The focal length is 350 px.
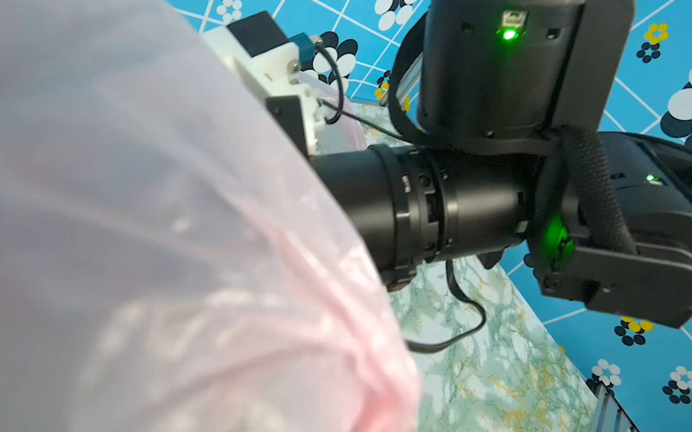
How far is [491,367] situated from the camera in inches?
20.99

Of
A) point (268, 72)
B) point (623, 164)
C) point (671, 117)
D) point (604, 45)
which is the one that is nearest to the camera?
point (604, 45)

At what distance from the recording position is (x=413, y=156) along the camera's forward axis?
161 mm

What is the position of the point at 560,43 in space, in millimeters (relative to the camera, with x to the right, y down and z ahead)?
(77, -58, 119)

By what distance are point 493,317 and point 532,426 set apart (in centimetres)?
15.2

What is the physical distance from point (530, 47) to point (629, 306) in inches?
4.04

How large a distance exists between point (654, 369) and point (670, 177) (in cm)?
70.2

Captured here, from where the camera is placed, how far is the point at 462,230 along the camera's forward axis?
0.16 metres

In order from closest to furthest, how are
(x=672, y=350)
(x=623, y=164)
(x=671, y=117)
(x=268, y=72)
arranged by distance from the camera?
(x=623, y=164), (x=268, y=72), (x=671, y=117), (x=672, y=350)

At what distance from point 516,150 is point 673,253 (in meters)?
0.06

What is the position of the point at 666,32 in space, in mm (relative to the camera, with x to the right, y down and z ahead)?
(530, -283, 535)

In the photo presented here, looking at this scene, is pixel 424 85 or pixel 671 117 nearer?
pixel 424 85

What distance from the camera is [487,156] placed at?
0.528ft

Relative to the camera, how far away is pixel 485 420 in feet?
1.54

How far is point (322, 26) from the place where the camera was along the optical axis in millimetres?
617

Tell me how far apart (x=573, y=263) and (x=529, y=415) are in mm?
501

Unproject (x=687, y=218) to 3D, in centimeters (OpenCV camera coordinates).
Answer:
(12.4, 0.1, 12.3)

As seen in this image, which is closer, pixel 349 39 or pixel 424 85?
pixel 424 85

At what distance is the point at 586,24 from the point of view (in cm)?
11.4

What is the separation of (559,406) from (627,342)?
0.682 ft

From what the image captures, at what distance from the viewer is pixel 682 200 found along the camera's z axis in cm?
12.7

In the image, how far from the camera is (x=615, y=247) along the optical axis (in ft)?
0.40

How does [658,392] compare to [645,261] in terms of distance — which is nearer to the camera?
[645,261]
